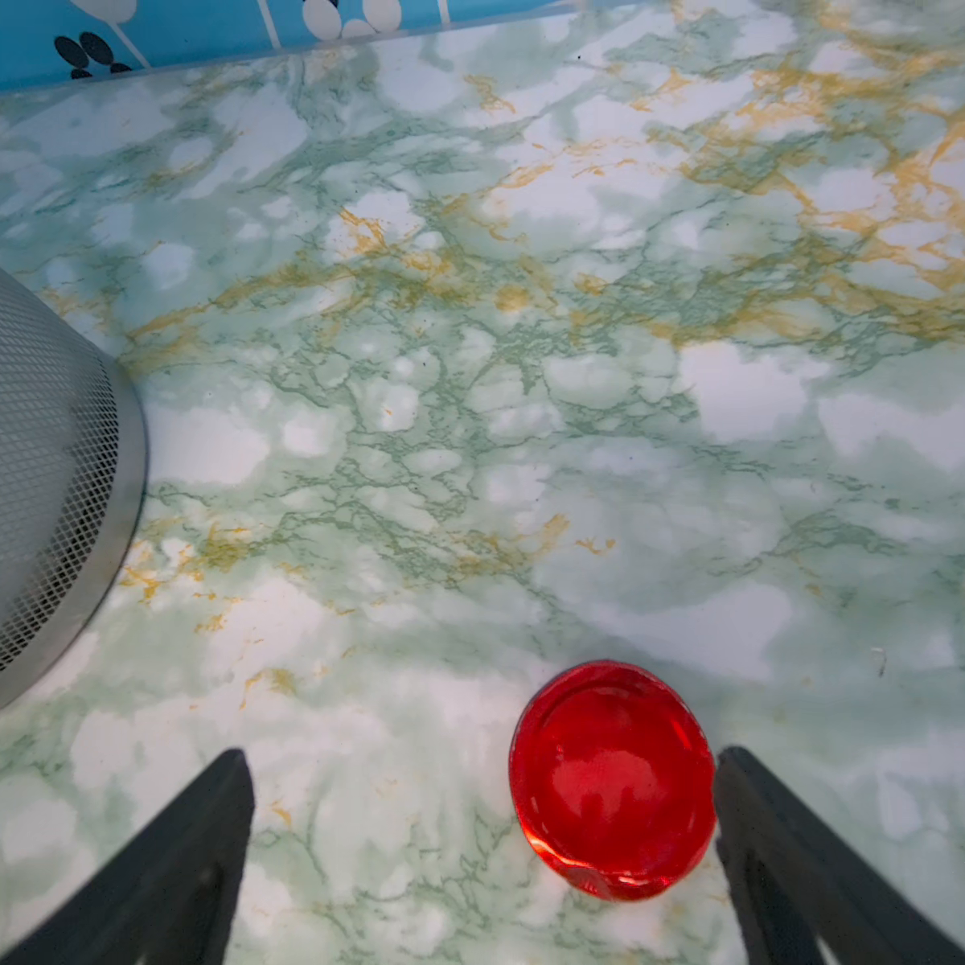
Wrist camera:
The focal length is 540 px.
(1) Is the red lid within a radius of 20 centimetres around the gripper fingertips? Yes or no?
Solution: yes
